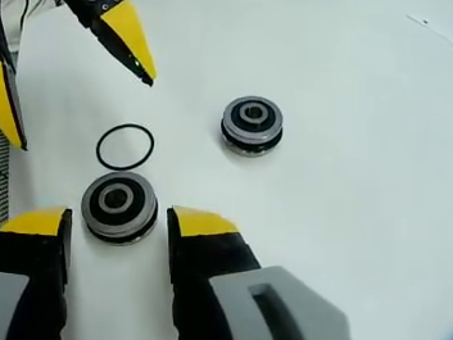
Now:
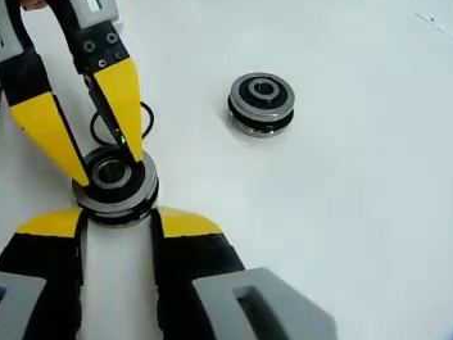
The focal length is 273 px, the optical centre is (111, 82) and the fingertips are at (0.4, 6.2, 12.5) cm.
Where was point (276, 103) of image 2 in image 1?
[265, 125]
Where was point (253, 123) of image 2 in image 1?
[245, 145]
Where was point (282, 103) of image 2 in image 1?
[271, 125]
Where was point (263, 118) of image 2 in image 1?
[254, 141]
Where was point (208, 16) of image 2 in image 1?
[203, 35]
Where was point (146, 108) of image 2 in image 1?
[147, 132]
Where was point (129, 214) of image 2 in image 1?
[133, 233]
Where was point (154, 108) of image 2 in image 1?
[154, 133]
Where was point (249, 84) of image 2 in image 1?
[240, 109]
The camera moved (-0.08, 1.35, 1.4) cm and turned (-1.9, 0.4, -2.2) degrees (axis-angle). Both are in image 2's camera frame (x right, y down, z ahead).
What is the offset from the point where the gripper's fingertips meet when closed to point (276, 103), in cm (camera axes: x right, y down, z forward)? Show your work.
Match in image 1: (265, 125)
Lens distortion: too large to triangulate
Estimated depth ~ 13.6 cm
Right of the camera ~ 9.5 cm
Down from the camera ~ 1.2 cm
From the fingertips = (right, down, depth) - fingertips = (9.5, 1.2, 13.6) - (0.4, 6.2, 12.5) = (9.1, -5.0, 1.1) cm
Between the fingers? no
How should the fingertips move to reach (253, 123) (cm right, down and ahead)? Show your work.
Match in image 1: (245, 145)
Lens distortion: too large to triangulate
Estimated depth ~ 14.0 cm
Right of the camera ~ 8.1 cm
Down from the camera ~ 2.4 cm
From the fingertips = (right, down, depth) - fingertips = (8.1, 2.4, 14.0) - (0.4, 6.2, 12.5) = (7.7, -3.8, 1.5) cm
Between the fingers? no
